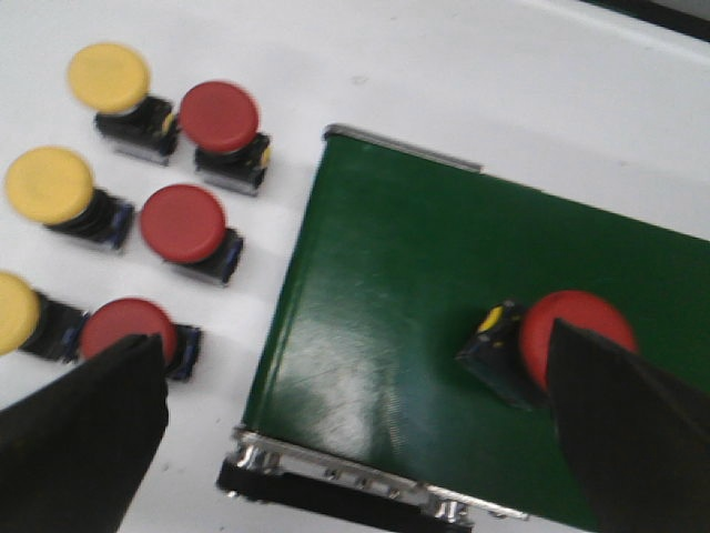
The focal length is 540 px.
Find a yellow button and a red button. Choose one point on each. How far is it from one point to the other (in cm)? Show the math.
Yellow button: at (109, 77), depth ~ 25.9 cm
Red button: at (217, 111), depth ~ 26.1 cm
Offset in the image plane ~ 5.3 cm
Depth offset = 26.1 - 25.9 = 0.2 cm
Total distance = sqrt(offset in the image plane**2 + depth offset**2) = sqrt(5.3**2 + 0.2**2) = 5.3 cm
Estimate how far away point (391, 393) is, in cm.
24.2
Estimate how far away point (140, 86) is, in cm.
26.1
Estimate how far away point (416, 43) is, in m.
0.37
